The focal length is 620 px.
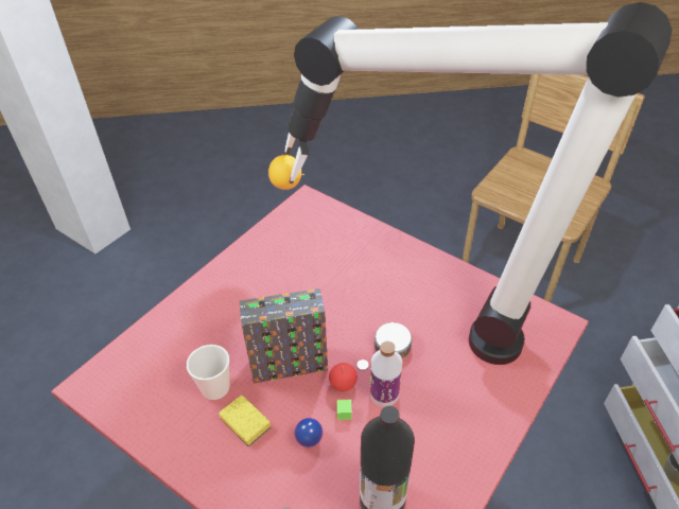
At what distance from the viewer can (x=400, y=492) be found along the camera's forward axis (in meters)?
1.060

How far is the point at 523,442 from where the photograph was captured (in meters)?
2.138

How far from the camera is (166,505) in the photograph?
2.024 meters

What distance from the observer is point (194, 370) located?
1305 millimetres

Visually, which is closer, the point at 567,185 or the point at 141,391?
the point at 567,185

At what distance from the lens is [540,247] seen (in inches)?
43.88

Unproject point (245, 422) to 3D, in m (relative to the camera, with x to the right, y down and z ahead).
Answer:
(-0.187, 0.338, 1.256)

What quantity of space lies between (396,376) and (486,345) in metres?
0.255

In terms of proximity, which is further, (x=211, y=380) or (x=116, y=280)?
(x=116, y=280)

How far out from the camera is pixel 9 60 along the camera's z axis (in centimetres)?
217.3

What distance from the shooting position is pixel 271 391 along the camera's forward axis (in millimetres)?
1334

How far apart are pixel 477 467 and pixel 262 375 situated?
1.582ft

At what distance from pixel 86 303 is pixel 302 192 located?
1307mm

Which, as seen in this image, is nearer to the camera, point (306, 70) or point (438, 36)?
point (438, 36)

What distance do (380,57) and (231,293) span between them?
0.712 meters

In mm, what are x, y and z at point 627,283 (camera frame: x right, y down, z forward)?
(1265, 128, 2645)

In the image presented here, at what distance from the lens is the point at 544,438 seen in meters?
2.147
